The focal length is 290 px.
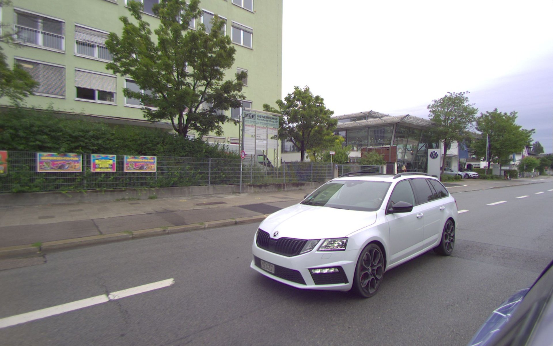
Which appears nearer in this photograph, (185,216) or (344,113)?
(185,216)

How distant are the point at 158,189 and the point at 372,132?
131 ft

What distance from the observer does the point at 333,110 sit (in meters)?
16.8

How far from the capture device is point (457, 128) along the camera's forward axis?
3402 cm

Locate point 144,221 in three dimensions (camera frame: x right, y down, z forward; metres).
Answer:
(-3.45, 1.33, 7.66)

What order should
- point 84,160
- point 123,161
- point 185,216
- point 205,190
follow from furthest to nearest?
point 205,190
point 123,161
point 84,160
point 185,216

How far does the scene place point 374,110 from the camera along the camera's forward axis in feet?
159

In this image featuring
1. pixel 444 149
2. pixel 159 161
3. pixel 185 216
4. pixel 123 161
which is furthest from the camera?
pixel 444 149

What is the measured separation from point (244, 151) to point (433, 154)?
27633 mm

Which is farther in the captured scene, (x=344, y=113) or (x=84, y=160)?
(x=344, y=113)

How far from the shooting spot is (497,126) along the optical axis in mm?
46103

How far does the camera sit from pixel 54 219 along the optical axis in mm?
7547

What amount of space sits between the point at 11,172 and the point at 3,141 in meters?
1.07

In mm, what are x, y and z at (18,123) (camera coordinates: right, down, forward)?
(-7968, -1402, 8957)

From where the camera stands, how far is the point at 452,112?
1317 inches

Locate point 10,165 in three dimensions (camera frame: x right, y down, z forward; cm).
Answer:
(-821, -13, 896)

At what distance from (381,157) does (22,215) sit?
2471cm

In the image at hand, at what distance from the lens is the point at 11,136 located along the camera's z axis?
353 inches

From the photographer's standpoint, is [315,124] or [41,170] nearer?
[41,170]

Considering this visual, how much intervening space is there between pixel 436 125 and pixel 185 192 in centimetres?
3368

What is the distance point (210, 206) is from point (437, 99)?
1367 inches

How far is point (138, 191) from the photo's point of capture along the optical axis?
1134 centimetres

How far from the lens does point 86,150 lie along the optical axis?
10.3 m
